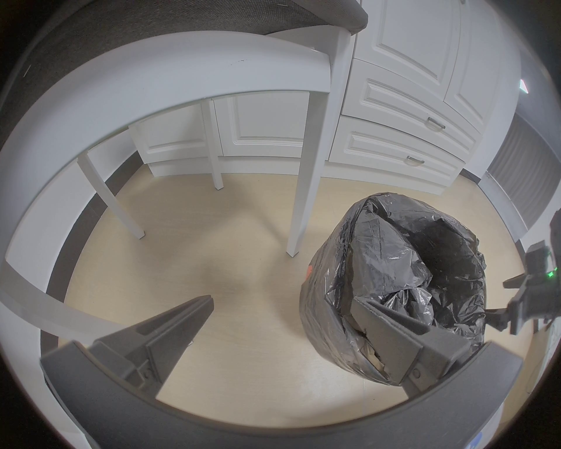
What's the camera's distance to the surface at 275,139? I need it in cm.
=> 48.5
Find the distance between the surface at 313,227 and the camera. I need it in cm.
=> 45.5
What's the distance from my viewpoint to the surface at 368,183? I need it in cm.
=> 61.8
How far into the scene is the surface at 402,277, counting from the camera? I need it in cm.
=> 9.8
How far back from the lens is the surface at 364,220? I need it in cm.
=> 14.4
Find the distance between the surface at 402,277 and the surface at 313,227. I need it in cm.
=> 35.9
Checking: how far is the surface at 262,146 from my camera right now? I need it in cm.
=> 49.9
